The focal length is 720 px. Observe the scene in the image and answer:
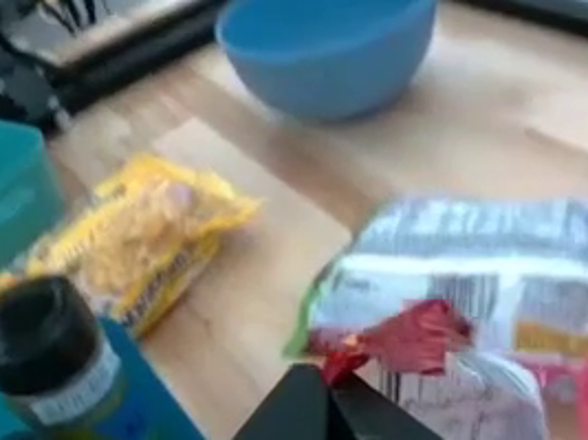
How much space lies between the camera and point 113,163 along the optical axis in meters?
0.538

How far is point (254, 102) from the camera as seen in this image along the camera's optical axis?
559 millimetres

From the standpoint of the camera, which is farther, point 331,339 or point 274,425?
point 331,339

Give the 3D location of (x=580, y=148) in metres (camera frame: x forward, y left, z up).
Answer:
(0.422, -0.163, 0.040)

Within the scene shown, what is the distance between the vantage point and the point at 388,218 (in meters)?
0.348

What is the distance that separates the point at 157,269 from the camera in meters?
0.376

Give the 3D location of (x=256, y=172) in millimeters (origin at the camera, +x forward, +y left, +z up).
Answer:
(484, 26, 31)

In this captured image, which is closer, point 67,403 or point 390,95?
point 67,403

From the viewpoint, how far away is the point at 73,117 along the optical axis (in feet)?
2.019

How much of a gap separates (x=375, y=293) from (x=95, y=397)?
5.12 inches

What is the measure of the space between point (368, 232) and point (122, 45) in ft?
1.351

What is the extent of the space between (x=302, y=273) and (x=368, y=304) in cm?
8.0

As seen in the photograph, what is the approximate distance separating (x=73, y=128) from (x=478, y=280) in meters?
0.409

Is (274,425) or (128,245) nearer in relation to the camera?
(274,425)

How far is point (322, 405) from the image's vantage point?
88mm

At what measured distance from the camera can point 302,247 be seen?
0.413 metres

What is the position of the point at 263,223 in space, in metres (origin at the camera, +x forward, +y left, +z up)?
(0.439, 0.019, -0.003)

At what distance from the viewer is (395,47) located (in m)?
0.448

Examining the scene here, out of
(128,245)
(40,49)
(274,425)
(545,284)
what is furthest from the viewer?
(40,49)

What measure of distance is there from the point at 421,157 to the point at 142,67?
301mm

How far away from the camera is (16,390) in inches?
9.63

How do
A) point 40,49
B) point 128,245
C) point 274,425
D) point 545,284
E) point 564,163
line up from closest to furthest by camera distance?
point 274,425 < point 545,284 < point 128,245 < point 564,163 < point 40,49

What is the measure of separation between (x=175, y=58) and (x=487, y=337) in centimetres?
45.0
